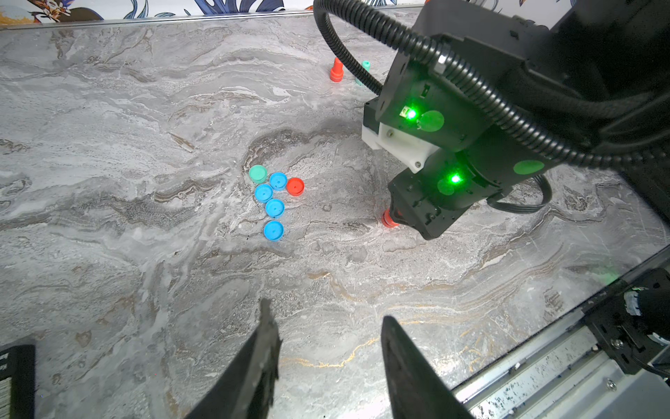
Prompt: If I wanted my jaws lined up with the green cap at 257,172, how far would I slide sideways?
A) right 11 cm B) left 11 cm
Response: B

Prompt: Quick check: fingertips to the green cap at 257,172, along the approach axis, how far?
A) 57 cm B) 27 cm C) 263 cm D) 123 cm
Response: B

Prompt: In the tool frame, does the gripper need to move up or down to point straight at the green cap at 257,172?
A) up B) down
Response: B

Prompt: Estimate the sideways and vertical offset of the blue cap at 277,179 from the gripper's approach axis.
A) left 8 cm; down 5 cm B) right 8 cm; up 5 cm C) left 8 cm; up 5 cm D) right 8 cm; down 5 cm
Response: A

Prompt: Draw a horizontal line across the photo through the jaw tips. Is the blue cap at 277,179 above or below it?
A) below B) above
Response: B

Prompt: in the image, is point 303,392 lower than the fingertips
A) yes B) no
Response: A

